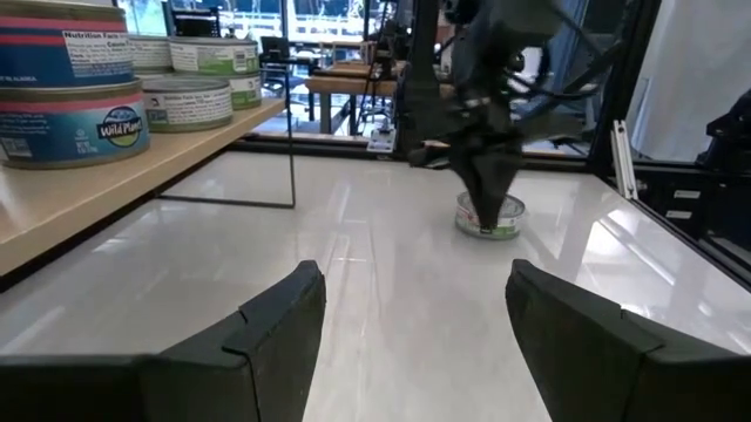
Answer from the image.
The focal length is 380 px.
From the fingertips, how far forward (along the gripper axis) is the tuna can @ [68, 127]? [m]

0.244 m

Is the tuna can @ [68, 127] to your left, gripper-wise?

yes

